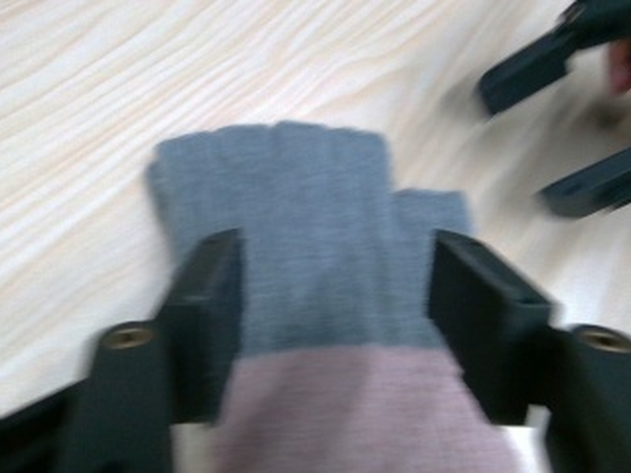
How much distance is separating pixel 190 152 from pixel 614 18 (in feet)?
0.603

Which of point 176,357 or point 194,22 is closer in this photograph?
point 176,357

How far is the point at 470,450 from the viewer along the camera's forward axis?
0.476 ft

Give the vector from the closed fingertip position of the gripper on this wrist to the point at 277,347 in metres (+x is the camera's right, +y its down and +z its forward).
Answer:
(-0.019, 0.032, 0.040)

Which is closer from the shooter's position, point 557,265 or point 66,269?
point 66,269

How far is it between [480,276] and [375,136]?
0.443 feet

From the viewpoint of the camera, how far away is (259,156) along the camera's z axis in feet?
0.616

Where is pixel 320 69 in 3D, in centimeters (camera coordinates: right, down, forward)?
(0.2, -8.6, 22.1)

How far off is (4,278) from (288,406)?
0.361 feet

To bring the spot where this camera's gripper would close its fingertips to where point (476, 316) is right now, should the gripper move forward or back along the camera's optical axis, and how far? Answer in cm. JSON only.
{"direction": "back", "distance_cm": 3.2}

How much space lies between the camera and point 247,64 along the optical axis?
0.700 ft

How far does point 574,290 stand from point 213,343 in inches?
6.69

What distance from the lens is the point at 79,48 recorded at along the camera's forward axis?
19.9 centimetres

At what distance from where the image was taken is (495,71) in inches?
7.83

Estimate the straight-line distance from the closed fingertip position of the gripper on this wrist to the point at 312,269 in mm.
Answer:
57

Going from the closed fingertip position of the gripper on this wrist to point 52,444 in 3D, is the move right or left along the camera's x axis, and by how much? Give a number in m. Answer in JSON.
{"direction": "left", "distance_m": 0.043}

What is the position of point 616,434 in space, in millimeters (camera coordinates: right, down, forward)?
(35, 23, 51)

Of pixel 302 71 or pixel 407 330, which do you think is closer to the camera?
pixel 407 330

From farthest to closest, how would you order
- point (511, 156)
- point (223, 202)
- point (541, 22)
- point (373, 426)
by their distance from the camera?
point (541, 22) > point (511, 156) > point (223, 202) > point (373, 426)

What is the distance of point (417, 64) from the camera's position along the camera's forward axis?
23.5cm

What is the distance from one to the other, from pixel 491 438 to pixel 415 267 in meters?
0.067

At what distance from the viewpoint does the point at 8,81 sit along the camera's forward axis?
0.604 ft

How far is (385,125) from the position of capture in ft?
0.692

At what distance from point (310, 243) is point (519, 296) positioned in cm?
10.8

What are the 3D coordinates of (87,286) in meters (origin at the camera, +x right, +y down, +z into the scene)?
(-0.082, 0.018, 0.151)

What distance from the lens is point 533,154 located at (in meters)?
0.219

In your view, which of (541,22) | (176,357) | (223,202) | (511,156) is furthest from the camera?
(541,22)
